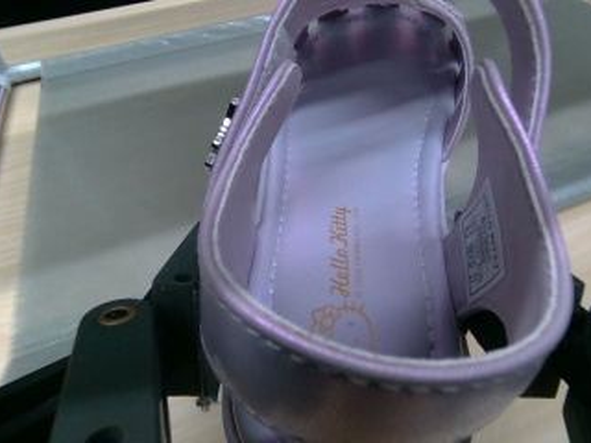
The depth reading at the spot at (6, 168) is 23.8 centimeters.
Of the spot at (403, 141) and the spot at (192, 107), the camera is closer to the spot at (403, 141).
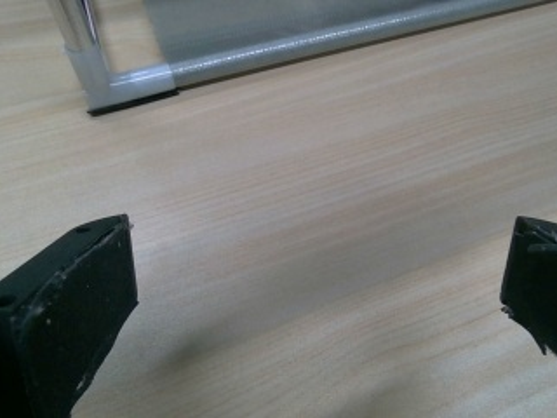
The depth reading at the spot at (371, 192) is 14.4 centimeters.
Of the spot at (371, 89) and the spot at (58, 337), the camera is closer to the spot at (58, 337).
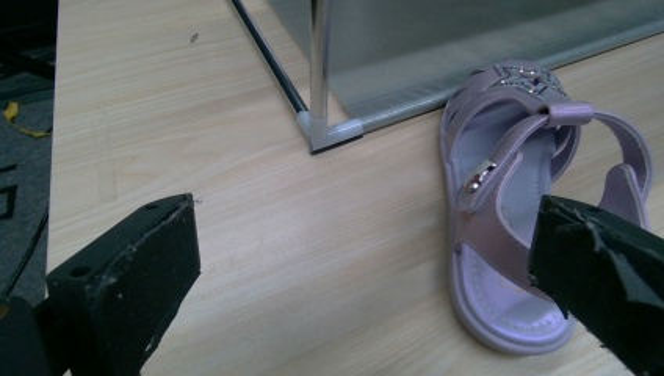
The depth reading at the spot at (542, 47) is 28.3 centimeters.
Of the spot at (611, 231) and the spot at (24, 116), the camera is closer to the spot at (611, 231).
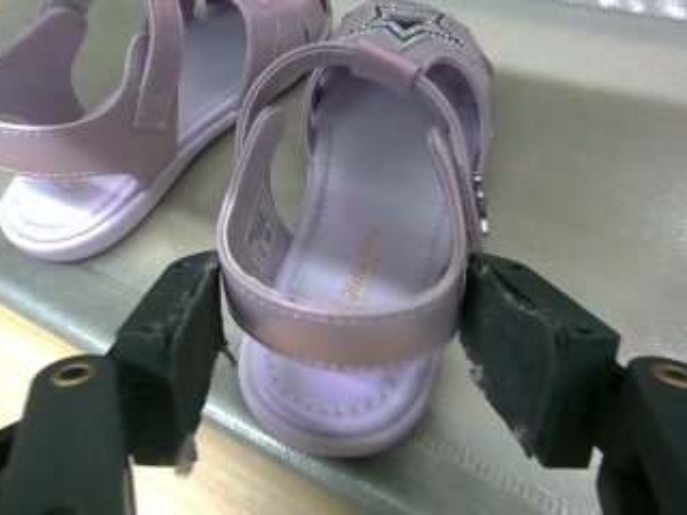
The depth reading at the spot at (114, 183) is 16.4 centimeters.
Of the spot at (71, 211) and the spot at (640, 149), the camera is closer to the spot at (71, 211).
